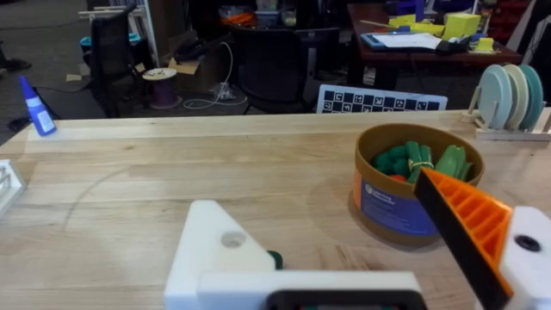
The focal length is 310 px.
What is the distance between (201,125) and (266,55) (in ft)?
3.62

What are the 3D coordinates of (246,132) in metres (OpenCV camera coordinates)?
(-0.051, -0.050, 0.604)

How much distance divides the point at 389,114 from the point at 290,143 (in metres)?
0.24

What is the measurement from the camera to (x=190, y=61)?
302.5 centimetres

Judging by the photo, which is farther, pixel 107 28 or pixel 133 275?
pixel 107 28

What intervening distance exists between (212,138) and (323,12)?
3.10 meters

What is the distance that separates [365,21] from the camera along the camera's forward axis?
6.689ft

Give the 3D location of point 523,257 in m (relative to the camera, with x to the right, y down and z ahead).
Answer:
(0.082, 0.033, 0.103)

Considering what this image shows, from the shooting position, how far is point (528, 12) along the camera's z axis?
260.4 centimetres

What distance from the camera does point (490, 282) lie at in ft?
0.35

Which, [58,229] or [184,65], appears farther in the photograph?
[184,65]

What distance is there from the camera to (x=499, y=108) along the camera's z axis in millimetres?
538

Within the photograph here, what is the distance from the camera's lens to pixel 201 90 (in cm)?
308.4

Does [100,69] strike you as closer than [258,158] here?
No

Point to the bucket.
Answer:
(413,186)

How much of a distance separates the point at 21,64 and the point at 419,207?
16.343 ft

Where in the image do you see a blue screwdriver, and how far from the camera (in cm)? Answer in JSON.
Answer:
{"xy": [36, 108], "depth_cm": 58.3}

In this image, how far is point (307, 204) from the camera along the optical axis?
0.43 meters

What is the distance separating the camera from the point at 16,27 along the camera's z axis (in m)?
5.31

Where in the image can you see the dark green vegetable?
(275, 257)

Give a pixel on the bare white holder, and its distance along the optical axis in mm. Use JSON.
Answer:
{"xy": [215, 250], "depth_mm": 105}
